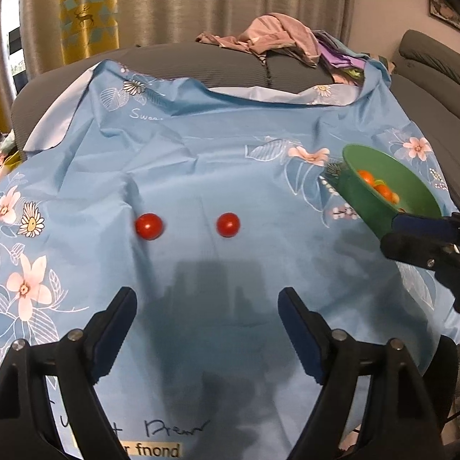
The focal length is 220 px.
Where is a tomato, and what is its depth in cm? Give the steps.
Position in the image: (148, 224)
Opposite edges: (135, 226), (163, 226)
Size in the image = 163 - 135 = 28 px
True size ≈ 3.2 cm
Depth = focal length × true size / size in the image = 220 × 3.2 / 28 = 25.1 cm
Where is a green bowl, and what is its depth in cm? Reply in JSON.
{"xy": [377, 213], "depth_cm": 21.5}
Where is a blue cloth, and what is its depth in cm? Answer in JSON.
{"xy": [208, 374], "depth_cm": 15.7}
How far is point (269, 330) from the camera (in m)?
0.184
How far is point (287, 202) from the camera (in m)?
0.301
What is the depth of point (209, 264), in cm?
23.4
